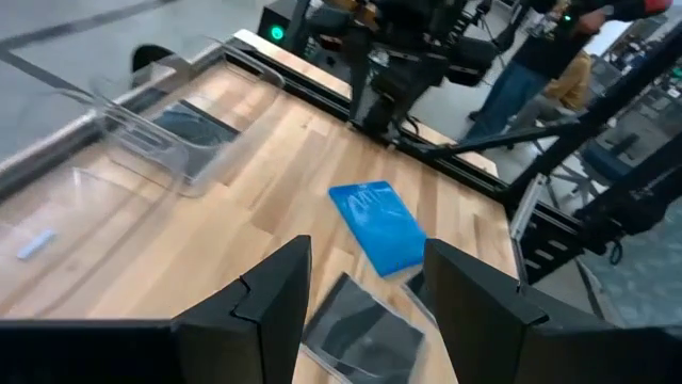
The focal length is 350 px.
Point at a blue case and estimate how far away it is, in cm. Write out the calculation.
Position in the image: (387, 230)
Edge pixels: (358, 184), (409, 266)
Size in the image = sqrt((409 - 358)^2 + (266 - 184)^2) = 97 px
True size ≈ 17.7 cm
Depth = focal length * true size / size in the image = 350 * 17.7 / 97 = 63.9 cm
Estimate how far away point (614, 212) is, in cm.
81.0
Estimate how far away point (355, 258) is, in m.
0.533
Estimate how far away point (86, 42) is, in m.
2.132
